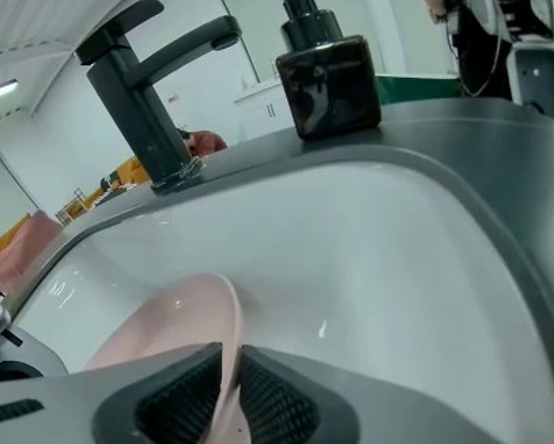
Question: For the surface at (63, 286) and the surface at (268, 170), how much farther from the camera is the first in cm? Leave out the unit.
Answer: 3

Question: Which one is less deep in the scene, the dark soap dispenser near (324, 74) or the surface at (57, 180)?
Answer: dark soap dispenser near (324, 74)

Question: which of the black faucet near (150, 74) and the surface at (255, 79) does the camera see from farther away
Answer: surface at (255, 79)

